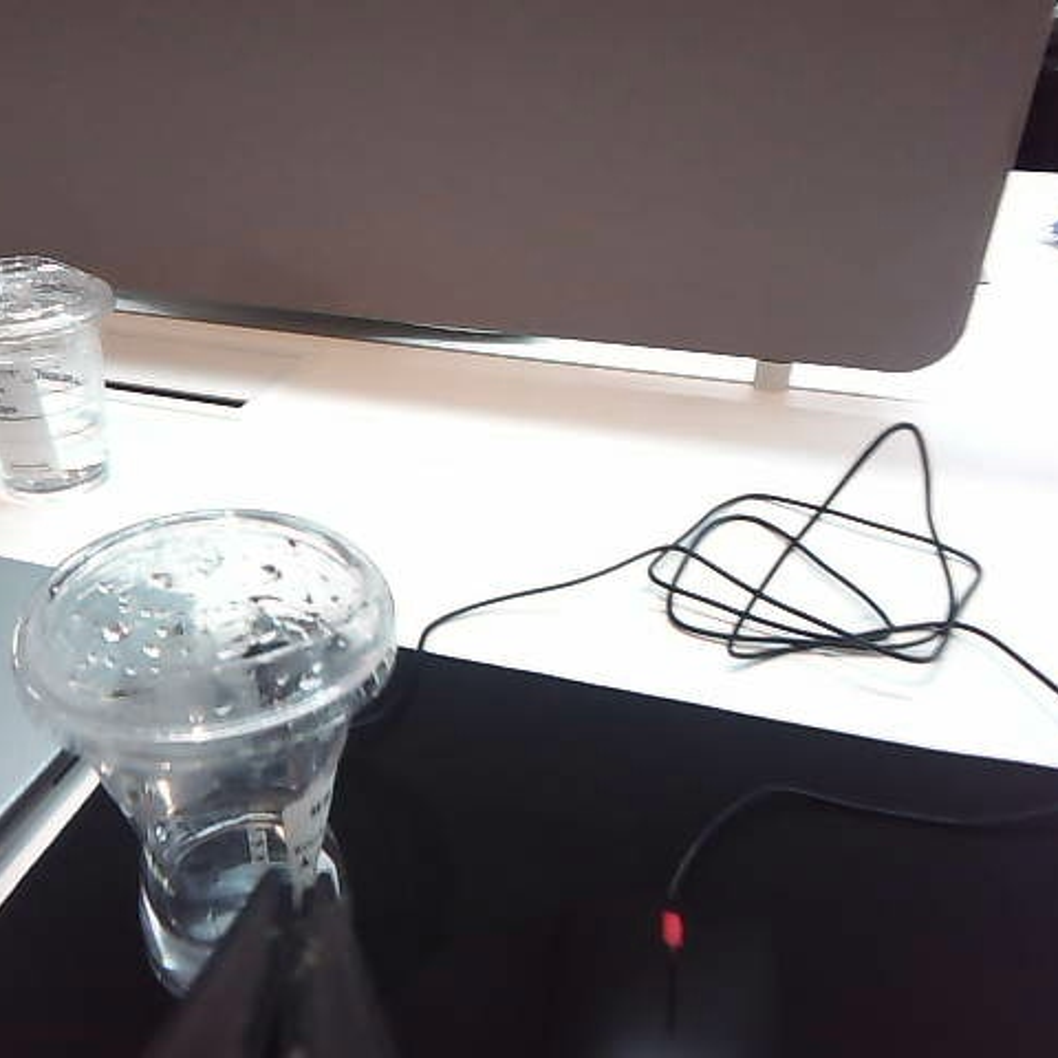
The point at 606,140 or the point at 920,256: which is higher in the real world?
the point at 606,140
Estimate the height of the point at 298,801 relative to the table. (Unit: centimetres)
about 9 cm
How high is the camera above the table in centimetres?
about 27 cm
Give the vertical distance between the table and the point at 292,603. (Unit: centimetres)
about 13 cm
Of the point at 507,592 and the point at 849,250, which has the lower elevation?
the point at 507,592
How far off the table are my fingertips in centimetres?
about 19 cm
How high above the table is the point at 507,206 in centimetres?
about 11 cm
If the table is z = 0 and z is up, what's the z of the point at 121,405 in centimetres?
about 0 cm
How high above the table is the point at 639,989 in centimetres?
about 3 cm
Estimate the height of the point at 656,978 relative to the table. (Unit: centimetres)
about 3 cm
